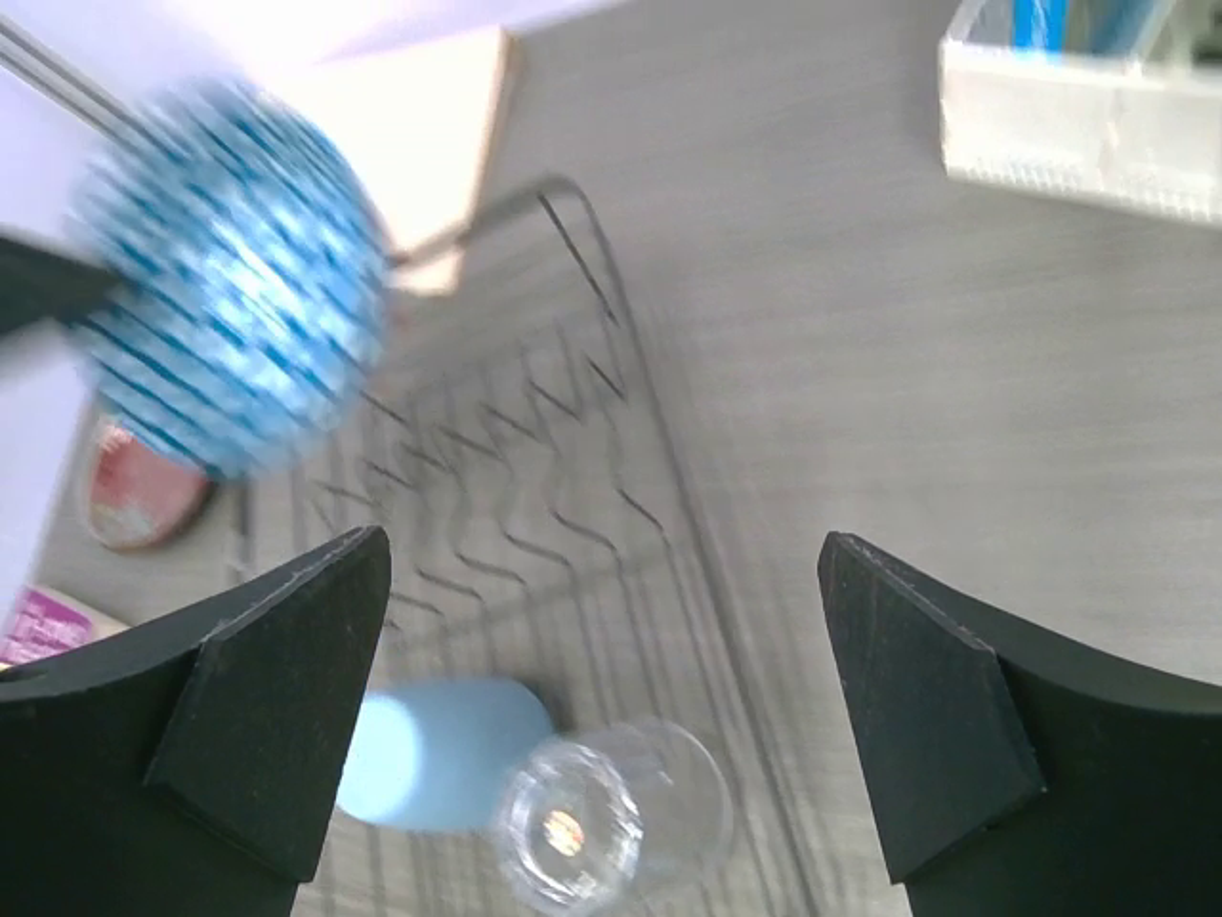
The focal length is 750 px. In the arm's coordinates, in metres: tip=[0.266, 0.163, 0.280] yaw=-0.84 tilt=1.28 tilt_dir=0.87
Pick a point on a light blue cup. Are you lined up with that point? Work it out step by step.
Light blue cup: at (434, 753)
Spot straight below the gripper: (835, 669)
Error right in the picture ≈ -0.151 m
Error up in the picture ≈ -0.039 m
Picture right, in the arm's axes = (cos(yaw), sin(yaw)) = (cos(-0.84), sin(-0.84)) = (0.667, -0.745)
Picture up, in the arm's axes = (-sin(yaw), cos(yaw)) = (0.745, 0.667)
Move = error right * picture right + error up * picture up = -0.151 * (0.667, -0.745) + (-0.039) * (0.745, 0.667) = (-0.130, 0.086) m
Goal = tip + move = (0.266, 0.163) + (-0.130, 0.086) = (0.136, 0.249) m
Distance to move = sqrt((-0.130)^2 + 0.086^2) = 0.156 m
Lined up (within 0.02 m)? 0.156 >= 0.02, so no
